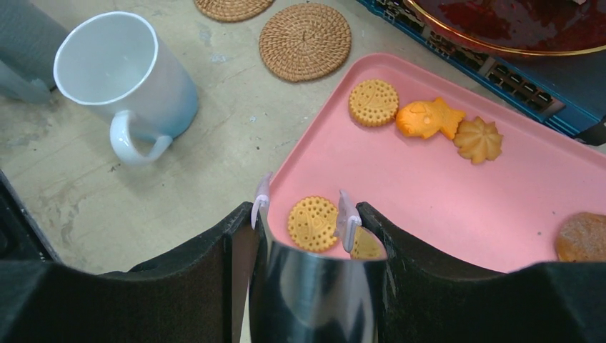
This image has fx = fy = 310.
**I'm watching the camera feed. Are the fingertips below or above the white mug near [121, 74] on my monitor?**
Below

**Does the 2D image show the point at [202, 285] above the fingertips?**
No

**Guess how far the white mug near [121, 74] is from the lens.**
287 mm

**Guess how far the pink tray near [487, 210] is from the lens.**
267 mm

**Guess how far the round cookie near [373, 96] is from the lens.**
295 mm

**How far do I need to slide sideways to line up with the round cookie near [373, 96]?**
Right by 63 mm

